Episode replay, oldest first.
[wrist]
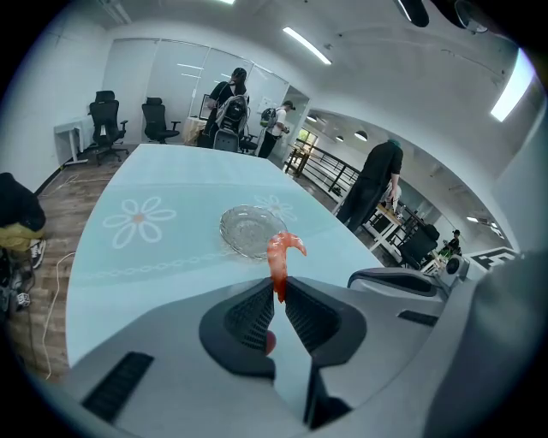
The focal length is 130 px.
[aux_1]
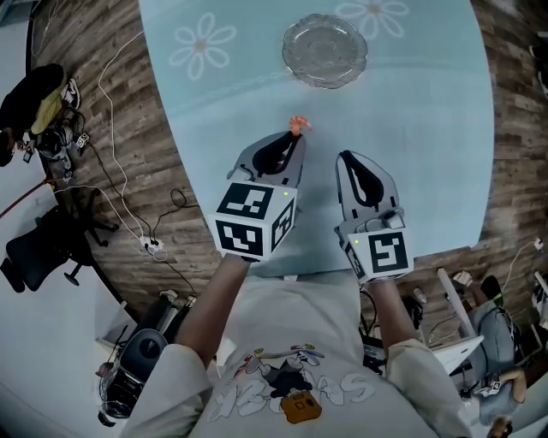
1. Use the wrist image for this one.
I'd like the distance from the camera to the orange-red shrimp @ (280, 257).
0.11 m
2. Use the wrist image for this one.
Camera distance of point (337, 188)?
3.32 m
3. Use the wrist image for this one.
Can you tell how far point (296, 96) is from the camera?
3.15 m
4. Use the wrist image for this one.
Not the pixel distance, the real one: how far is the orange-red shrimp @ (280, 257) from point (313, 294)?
0.05 m
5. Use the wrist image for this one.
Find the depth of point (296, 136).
3.78 m
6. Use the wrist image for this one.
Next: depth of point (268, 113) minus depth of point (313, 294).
2.23 m
